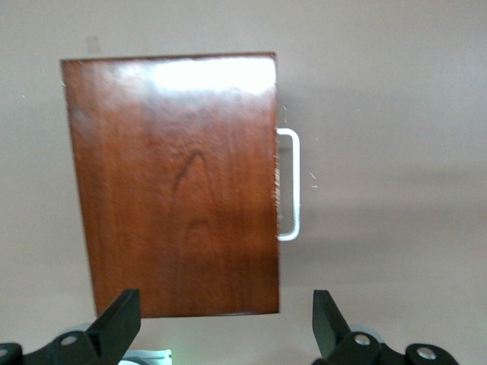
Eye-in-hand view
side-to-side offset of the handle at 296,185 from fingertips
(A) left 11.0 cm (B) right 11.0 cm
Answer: (B)
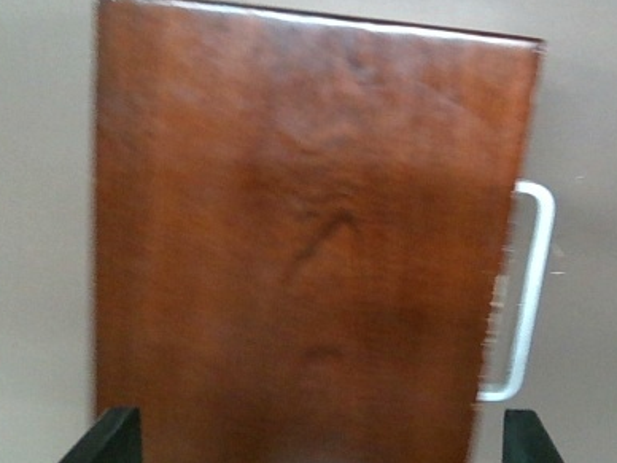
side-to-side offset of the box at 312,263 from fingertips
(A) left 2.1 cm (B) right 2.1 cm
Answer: (A)
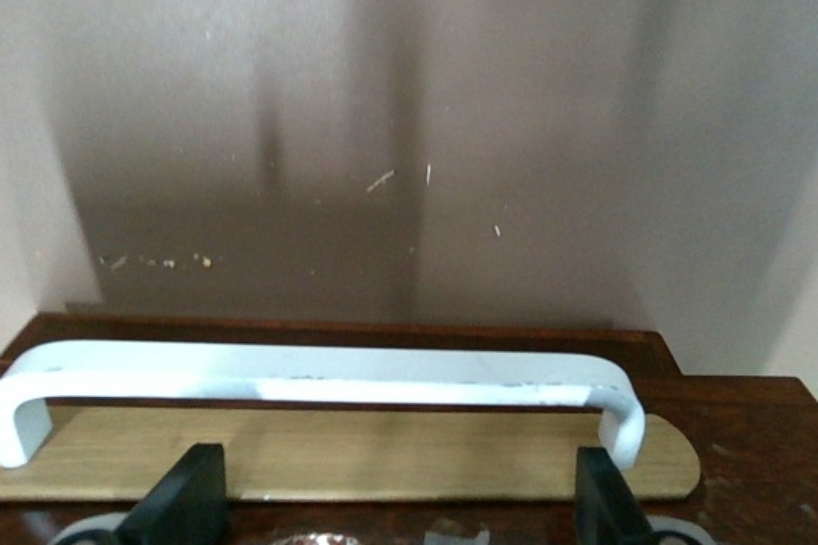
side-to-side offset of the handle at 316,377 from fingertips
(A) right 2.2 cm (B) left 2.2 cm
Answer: (B)
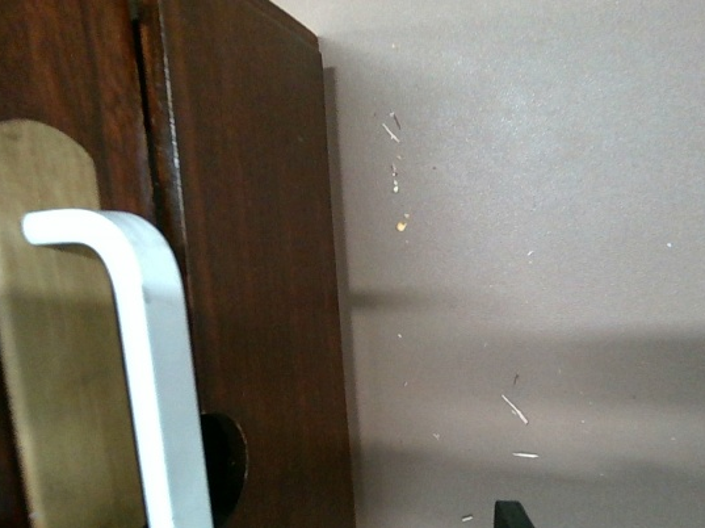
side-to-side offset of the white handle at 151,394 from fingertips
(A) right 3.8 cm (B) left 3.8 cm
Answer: (B)
